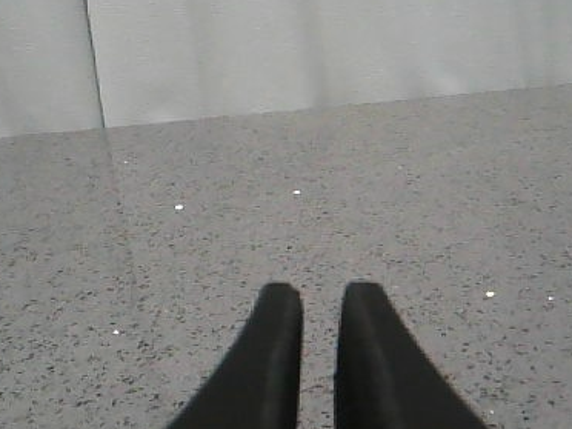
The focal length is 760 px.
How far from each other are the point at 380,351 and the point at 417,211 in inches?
13.37

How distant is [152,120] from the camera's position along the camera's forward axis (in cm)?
63.5

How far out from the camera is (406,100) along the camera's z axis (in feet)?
2.074

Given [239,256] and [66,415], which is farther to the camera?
[239,256]

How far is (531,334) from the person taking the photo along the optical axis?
12.13 inches

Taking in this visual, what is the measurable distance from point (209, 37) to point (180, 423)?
1.818ft

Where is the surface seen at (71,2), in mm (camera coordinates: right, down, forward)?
(-168, -166, 590)

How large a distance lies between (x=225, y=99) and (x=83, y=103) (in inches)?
4.54

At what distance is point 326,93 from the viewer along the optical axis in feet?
2.089

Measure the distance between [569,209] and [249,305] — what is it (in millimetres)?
183

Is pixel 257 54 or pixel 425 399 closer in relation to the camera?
pixel 425 399

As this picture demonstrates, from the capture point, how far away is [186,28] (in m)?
0.601

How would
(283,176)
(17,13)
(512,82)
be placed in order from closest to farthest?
(283,176) < (17,13) < (512,82)

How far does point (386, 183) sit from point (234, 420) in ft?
1.303

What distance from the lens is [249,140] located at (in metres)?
0.574

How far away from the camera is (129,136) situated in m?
0.612

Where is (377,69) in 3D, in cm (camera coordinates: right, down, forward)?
(7.7, -12.2, 62.8)

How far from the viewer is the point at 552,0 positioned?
0.603m

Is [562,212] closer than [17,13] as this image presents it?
Yes

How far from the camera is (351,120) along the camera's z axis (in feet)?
1.945

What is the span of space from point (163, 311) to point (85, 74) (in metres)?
0.322

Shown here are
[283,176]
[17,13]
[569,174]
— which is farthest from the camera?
[17,13]

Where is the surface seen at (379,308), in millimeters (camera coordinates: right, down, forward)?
(13, 13, 104)
